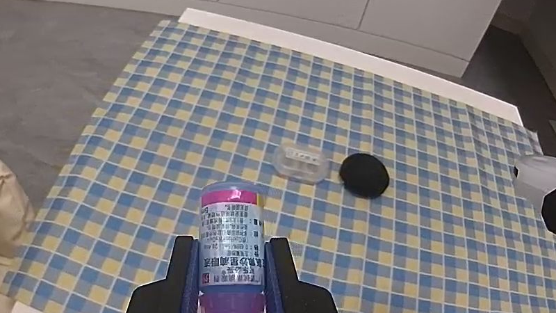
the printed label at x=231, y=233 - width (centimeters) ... 1.7
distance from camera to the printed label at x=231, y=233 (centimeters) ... 11.7
